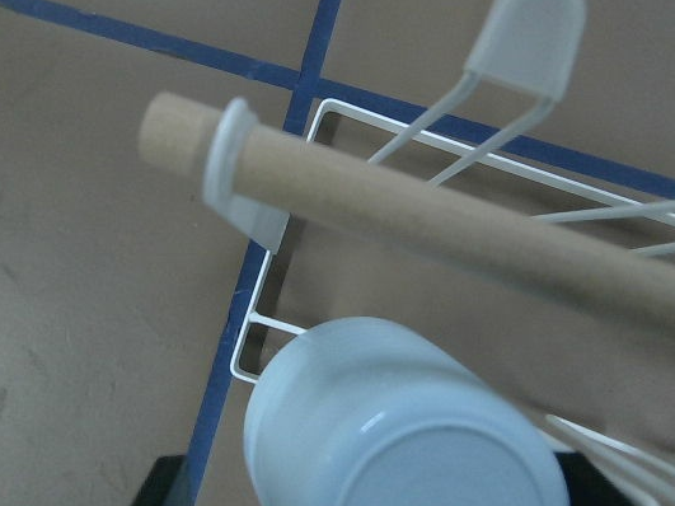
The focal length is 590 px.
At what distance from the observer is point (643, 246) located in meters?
0.279

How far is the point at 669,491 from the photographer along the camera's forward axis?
0.887 ft

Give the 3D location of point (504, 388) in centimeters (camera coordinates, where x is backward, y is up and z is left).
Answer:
(-27.3, -6.2, -7.6)

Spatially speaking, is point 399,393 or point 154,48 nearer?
point 399,393

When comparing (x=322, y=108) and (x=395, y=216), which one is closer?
(x=395, y=216)

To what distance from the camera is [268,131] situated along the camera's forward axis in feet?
0.344

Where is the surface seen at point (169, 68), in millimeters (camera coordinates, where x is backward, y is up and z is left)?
(-279, 88, 80)

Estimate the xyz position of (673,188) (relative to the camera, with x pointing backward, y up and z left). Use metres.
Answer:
(-0.280, 0.030, -0.157)

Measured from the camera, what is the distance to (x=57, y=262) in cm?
27.2

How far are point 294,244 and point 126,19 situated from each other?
13.5 centimetres

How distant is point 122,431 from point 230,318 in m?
0.071

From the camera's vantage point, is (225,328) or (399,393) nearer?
(399,393)

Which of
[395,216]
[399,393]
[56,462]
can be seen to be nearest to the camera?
[395,216]

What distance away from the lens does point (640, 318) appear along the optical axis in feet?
0.338

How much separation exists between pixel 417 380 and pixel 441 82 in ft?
0.626

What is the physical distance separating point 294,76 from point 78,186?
114 millimetres

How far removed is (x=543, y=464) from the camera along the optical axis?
12.4cm

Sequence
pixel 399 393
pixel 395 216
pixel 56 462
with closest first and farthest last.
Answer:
1. pixel 395 216
2. pixel 399 393
3. pixel 56 462

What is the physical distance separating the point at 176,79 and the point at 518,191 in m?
0.169

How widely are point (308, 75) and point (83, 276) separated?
14.1 cm

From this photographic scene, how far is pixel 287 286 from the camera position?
27.3 cm

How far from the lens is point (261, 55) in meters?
0.280

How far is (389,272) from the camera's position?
10.83 inches
